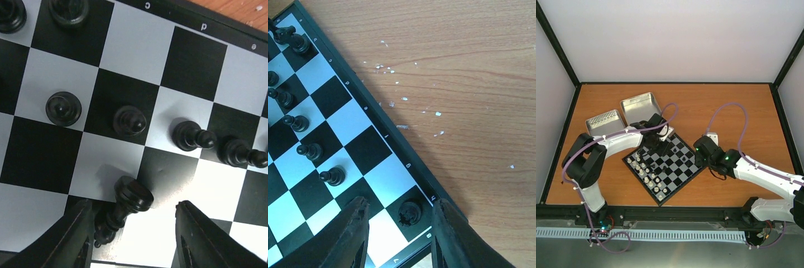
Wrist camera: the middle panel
How long is the black pawns seen at column 296, row 122 in reality? -> 1 inch
